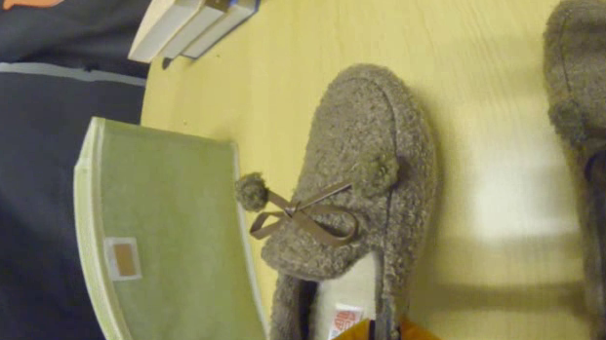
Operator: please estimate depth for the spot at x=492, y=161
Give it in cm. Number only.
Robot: 17.8
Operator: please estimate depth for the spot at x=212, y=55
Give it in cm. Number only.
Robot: 48.8
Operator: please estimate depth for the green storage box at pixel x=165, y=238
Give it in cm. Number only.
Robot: 27.8
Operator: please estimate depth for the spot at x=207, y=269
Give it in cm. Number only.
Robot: 30.0
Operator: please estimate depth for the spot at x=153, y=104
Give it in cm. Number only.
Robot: 67.0
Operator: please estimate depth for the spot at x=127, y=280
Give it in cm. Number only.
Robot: 23.5
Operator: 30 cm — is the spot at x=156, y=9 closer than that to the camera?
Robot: No
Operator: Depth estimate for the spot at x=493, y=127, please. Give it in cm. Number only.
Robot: 18.1
